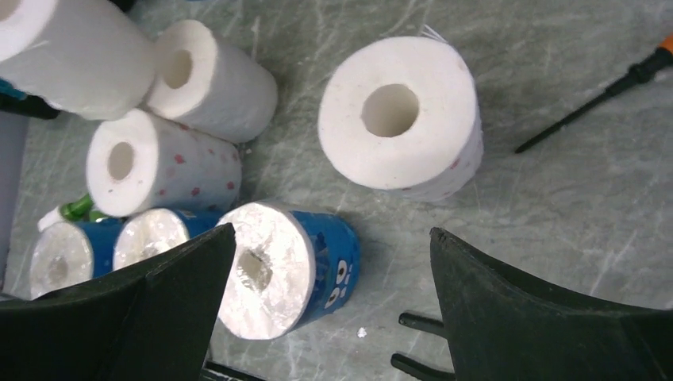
From the pink-dotted roll @ <159, 166>, is the plastic-wrapped roll @ <159, 229> down or up in the frame? down
Assuming the pink-dotted roll @ <159, 166> does not move, does the gripper need to slide leftward to line up with it? yes
Can you confirm whether the gripper is to the right of the plastic-wrapped roll @ <159, 229>? yes
